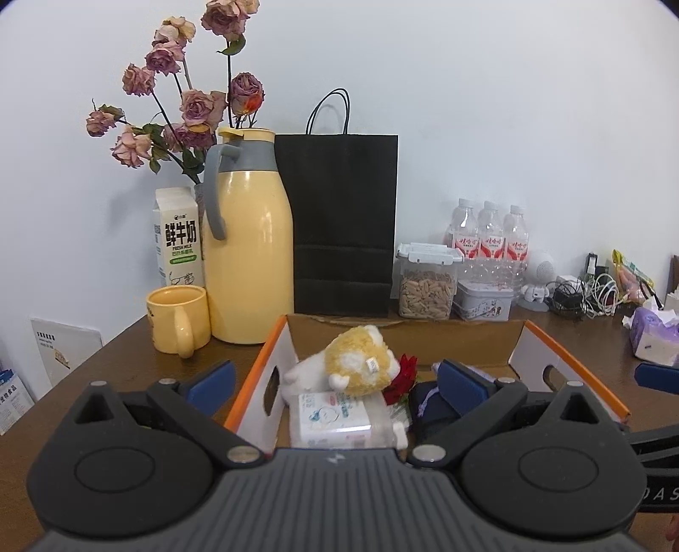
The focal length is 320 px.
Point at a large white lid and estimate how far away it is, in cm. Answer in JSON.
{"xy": [432, 254], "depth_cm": 53.1}
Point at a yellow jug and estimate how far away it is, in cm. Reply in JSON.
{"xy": [248, 217], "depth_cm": 41.0}
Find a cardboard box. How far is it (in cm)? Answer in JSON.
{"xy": [514, 347], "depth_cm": 39.1}
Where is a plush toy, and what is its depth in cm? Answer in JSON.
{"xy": [357, 364], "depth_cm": 24.4}
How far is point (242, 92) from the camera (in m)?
0.414
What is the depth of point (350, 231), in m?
0.552
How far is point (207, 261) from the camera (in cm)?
43.6
